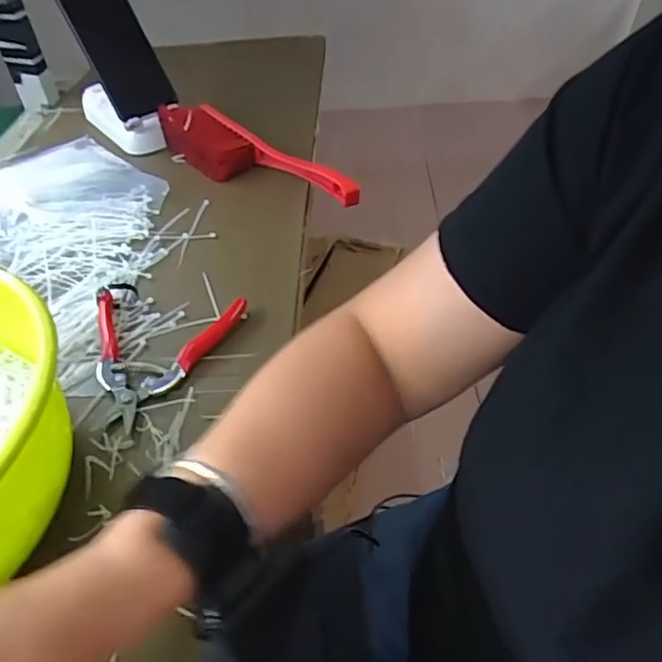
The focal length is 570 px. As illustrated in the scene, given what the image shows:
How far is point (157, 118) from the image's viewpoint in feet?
2.35

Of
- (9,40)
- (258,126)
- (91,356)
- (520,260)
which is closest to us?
(520,260)

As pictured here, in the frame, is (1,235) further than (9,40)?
No

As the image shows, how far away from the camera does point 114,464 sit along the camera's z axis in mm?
403

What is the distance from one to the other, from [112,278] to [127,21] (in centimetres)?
39.3

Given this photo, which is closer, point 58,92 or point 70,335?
point 70,335

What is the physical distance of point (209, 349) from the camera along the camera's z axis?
470 millimetres

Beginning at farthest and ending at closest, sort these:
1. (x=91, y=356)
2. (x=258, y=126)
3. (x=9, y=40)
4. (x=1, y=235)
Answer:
(x=258, y=126) > (x=9, y=40) > (x=1, y=235) > (x=91, y=356)

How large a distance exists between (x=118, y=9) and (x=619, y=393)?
744mm

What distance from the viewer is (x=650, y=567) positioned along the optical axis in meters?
0.21

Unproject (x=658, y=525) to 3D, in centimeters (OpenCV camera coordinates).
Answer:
(11.9, 7.0, 20.8)

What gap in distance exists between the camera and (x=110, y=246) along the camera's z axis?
583 millimetres

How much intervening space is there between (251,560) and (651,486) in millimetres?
178

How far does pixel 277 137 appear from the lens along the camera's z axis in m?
1.47

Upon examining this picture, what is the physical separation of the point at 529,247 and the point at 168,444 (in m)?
0.28

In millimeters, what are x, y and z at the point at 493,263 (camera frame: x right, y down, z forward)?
(80, -33, 281)

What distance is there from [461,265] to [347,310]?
0.08 metres

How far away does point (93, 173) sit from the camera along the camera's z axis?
661 mm

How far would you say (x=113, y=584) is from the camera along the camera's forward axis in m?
0.23

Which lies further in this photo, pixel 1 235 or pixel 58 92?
pixel 58 92

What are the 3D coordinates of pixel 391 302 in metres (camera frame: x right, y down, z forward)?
(0.034, -0.016, 0.323)

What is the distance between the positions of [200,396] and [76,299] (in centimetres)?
17.6

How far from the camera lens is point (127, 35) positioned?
2.482 feet
